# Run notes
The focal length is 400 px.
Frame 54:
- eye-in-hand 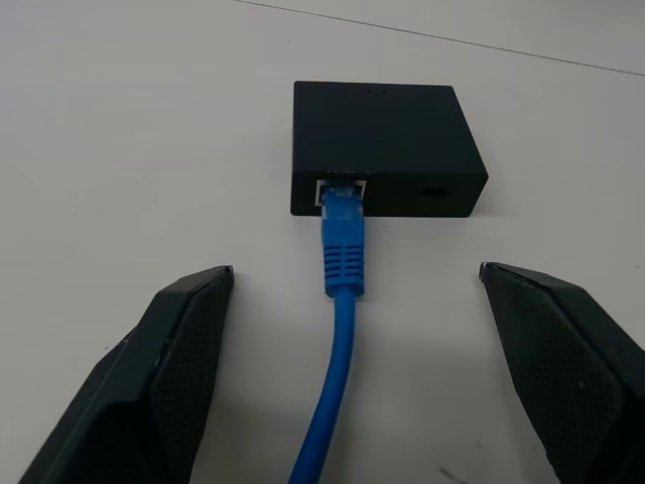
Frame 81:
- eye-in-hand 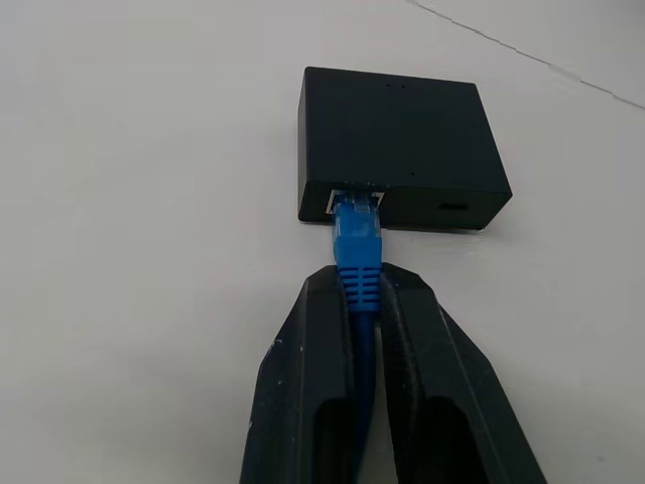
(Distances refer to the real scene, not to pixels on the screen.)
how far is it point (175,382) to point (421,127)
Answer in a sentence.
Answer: My estimate is 3.4 inches.
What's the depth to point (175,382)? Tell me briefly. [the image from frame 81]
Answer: About 3.3 inches from the camera.
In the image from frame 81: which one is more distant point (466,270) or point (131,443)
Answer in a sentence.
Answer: It's point (466,270).
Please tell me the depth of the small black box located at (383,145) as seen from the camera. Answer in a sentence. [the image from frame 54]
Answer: I'd estimate 4.3 inches.
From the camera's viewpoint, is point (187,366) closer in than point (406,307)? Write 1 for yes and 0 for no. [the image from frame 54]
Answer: 1
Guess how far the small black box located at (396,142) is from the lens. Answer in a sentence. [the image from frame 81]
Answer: I'd estimate 4.1 inches.
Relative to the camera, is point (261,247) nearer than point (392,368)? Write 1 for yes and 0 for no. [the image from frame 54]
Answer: 0
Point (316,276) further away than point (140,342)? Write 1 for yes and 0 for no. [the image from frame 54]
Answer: 1
